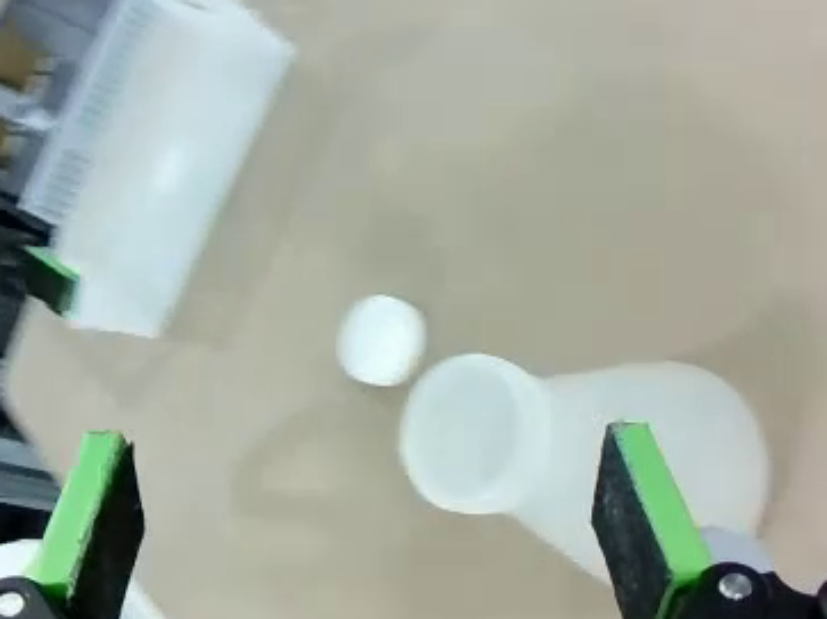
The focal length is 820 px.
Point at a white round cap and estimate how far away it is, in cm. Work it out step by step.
Location: (384, 330)
Edge pixels: (382, 295), (382, 384)
Span in the image = 384 − 295 = 89 px
Physical span ≈ 5.4 cm
Distance = focal length × physical span ÷ span in the image = 820 × 5.4 ÷ 89 = 49.8 cm
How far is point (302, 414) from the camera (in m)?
0.523
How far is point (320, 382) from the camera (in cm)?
52.2
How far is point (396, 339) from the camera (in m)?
0.479
